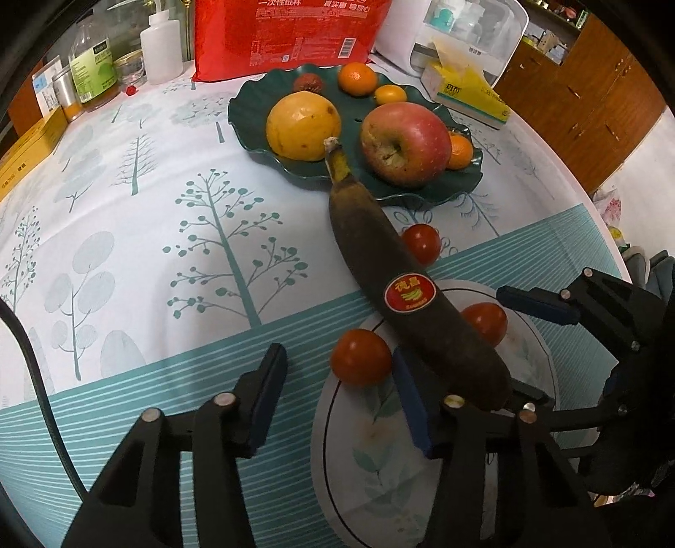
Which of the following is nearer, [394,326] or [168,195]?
[394,326]

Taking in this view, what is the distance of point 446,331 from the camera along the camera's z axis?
110 mm

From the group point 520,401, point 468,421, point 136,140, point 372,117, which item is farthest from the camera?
point 136,140

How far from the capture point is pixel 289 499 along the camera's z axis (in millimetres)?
95

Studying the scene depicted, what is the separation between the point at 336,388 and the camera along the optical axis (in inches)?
4.88

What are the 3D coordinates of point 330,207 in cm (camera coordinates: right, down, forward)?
(-0.3, -4.2, 13.4)

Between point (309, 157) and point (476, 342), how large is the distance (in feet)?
0.503

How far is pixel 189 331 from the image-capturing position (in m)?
0.120

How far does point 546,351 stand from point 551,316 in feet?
0.215

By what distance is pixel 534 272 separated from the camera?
18.9 cm

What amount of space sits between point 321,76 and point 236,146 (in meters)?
0.156

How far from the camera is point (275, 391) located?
9.4 cm

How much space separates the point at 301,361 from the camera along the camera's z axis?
0.126 meters

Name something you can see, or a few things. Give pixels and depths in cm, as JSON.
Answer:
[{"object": "tablecloth", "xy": [148, 219], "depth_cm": 14.1}, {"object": "tomato", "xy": [361, 357], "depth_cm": 11.0}, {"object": "overripe banana", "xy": [404, 291], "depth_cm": 11.9}]

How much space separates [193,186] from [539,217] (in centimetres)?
35.3

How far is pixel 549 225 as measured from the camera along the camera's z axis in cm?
23.1

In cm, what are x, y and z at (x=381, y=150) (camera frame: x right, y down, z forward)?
(2.9, -8.8, 15.1)

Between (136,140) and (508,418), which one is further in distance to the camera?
(136,140)
